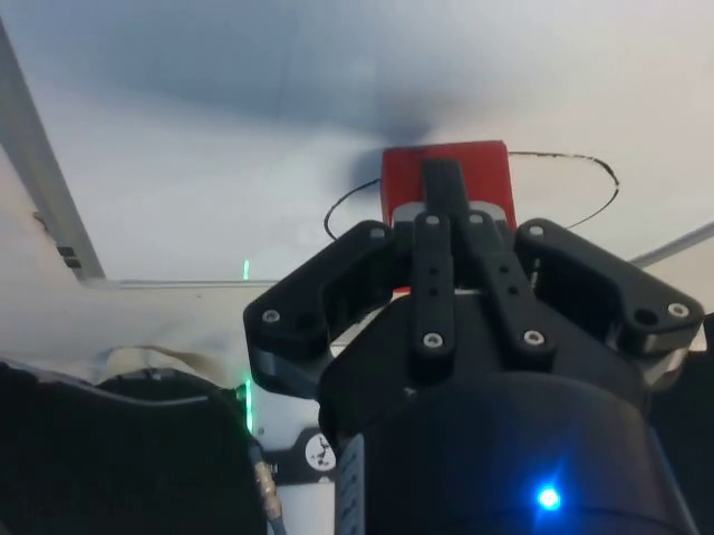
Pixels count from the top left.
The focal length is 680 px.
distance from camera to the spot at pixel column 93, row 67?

215 mm

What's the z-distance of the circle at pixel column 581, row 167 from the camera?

312 mm

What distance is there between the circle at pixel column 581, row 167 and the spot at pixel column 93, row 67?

210 mm

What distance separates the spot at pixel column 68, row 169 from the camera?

284 mm

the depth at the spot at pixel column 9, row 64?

212 mm

